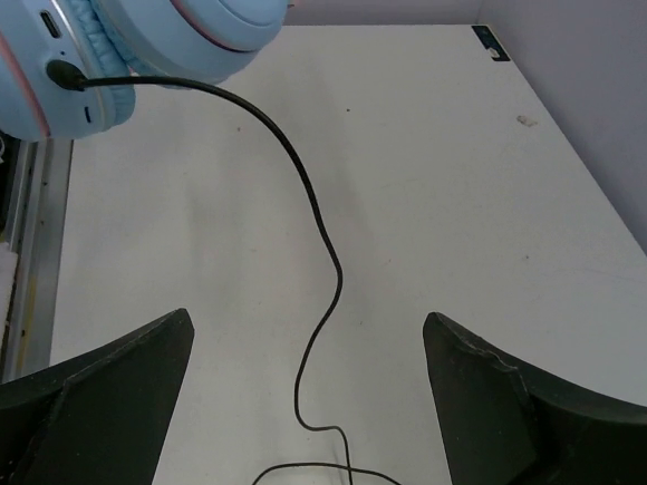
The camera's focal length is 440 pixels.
Does the ray from the fingers go within 50 mm of the ear cup @ (x=110, y=66)? Answer: No.
How far past the fingertips, in the pointing direction, is the ear cup @ (x=110, y=66)? (Unit: mm) Answer: About 90 mm.
